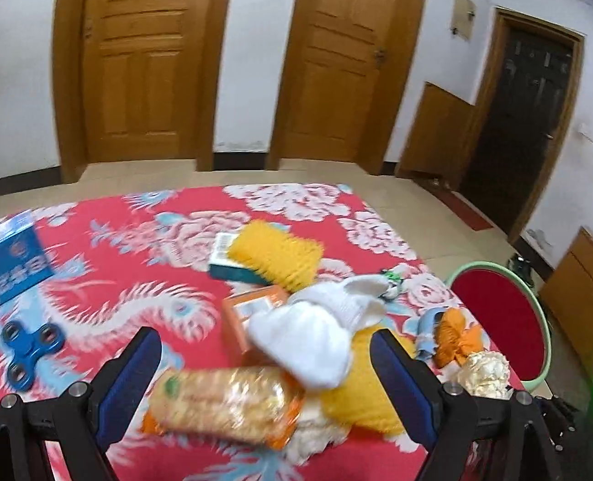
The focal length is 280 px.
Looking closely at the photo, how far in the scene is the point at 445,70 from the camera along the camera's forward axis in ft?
5.809

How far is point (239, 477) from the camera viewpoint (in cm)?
12.5

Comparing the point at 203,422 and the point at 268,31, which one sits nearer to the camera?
the point at 203,422

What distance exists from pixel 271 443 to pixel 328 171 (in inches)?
80.65

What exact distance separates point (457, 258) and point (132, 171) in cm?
206.5

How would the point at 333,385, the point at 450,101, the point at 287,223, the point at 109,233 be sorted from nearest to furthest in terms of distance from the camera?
the point at 333,385, the point at 109,233, the point at 287,223, the point at 450,101

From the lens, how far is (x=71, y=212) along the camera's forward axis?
0.938 ft

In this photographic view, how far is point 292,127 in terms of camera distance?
1.942m

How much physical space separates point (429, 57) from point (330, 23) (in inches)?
32.22

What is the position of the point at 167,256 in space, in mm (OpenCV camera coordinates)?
(-131, 15, 266)

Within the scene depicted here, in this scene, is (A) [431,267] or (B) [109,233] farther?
(A) [431,267]

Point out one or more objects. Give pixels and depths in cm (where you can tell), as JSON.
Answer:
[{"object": "blue carton", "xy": [3, 266]}, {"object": "blue spinner", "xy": [29, 351]}, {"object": "paper ball", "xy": [483, 373], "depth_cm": 17.7}]

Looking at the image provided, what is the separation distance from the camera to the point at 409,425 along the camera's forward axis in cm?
7.1

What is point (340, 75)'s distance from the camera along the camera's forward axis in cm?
180.1

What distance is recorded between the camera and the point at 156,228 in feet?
0.972

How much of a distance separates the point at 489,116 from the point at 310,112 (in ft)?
5.897

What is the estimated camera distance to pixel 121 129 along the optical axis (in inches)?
58.35

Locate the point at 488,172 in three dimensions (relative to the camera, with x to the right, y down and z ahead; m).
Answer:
(1.861, -0.666, 2.183)
